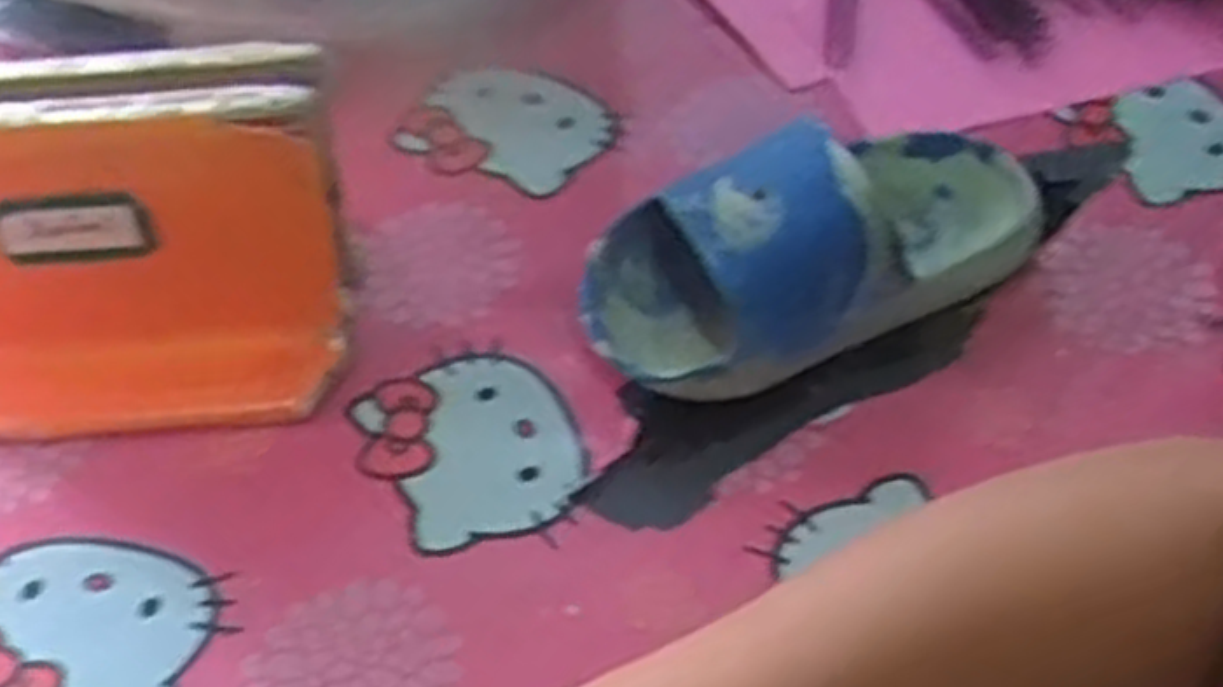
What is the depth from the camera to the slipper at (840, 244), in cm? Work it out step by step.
Edges: (590, 343), (1012, 156)
Physical size across the view ≈ 16.2 cm
Apparent size = √((1012 - 590)² + (343 - 156)²) = 462 px
Focal length ≈ 1340 px
Depth = focal length × physical size / apparent size = 1340 × 16.2 / 462 = 47.0 cm
